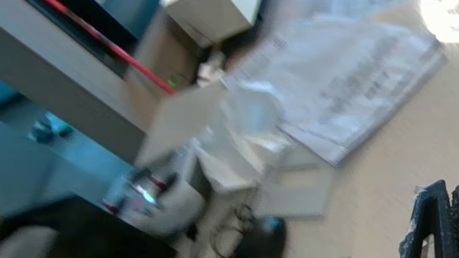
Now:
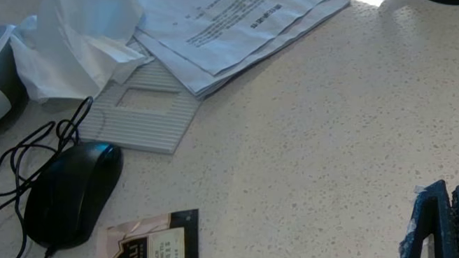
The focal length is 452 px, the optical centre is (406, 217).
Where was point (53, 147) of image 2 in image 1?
[237, 228]
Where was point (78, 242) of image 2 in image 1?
out of view
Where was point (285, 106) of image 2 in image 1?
[406, 159]
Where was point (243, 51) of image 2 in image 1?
[363, 119]
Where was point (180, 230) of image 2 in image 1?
out of view
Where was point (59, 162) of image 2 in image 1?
[245, 239]
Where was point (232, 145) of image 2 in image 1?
[370, 200]
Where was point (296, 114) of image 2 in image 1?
[417, 163]
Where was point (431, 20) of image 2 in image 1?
out of view
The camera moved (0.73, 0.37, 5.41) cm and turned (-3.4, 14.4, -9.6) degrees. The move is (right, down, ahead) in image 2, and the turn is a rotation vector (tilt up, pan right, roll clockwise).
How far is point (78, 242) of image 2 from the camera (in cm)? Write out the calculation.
In image 1: out of view, so can't triangulate
Estimated depth: about 41.2 cm
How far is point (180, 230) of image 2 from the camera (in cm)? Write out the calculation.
In image 1: out of view, so can't triangulate
Estimated depth: about 40.3 cm
